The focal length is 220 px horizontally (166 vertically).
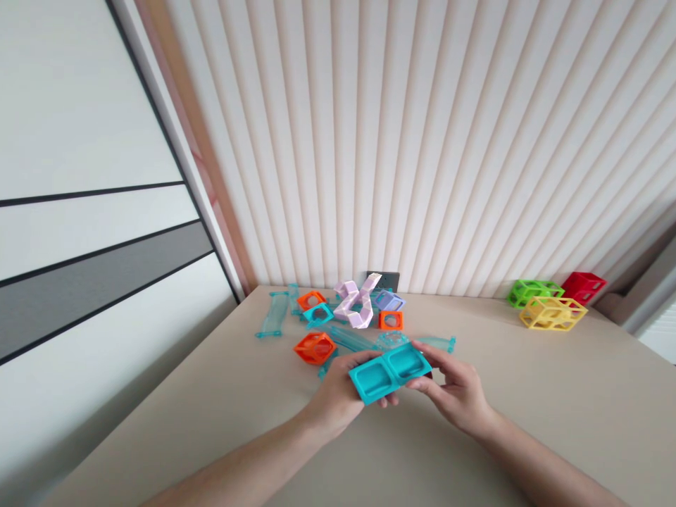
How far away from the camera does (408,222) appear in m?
0.471

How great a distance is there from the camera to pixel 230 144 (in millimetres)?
436

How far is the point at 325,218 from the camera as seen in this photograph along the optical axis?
50.9 centimetres

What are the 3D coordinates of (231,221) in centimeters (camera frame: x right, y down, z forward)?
(-24.9, -10.3, 56.8)

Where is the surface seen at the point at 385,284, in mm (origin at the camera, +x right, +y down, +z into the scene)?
(133, 112, 594)

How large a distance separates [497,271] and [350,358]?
457 mm

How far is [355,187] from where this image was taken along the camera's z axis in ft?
1.447

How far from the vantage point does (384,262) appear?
0.558 meters

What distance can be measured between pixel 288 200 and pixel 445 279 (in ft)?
1.542

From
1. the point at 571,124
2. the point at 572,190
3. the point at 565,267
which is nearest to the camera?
the point at 571,124

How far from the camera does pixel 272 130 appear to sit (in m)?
0.404

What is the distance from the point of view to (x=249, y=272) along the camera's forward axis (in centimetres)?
68.2

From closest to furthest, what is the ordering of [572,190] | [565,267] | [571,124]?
[571,124] < [572,190] < [565,267]

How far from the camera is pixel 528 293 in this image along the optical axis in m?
0.488

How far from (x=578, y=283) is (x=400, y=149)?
23.83 inches

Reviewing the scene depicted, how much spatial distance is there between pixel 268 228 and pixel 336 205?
0.619ft

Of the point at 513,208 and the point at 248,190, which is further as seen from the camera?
the point at 248,190

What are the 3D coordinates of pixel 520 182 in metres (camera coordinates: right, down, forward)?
(0.350, -0.181, 0.364)

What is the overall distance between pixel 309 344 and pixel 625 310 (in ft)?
2.524

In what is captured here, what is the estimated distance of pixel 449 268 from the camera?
0.531 metres

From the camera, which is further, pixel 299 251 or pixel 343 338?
pixel 299 251

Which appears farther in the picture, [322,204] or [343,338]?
[322,204]

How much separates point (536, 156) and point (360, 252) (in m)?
0.433
